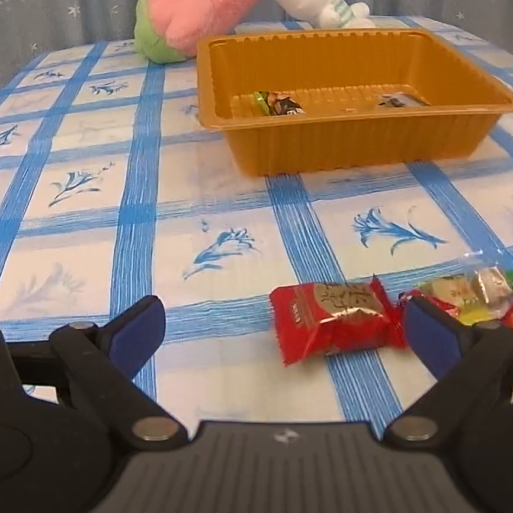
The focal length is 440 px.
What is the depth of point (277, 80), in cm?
47.7
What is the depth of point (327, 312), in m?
0.206
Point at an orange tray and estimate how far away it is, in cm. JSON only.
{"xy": [339, 75], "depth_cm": 48.7}
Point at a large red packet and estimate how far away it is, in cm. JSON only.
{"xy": [319, 318], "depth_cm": 20.4}
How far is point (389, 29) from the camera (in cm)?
48.1
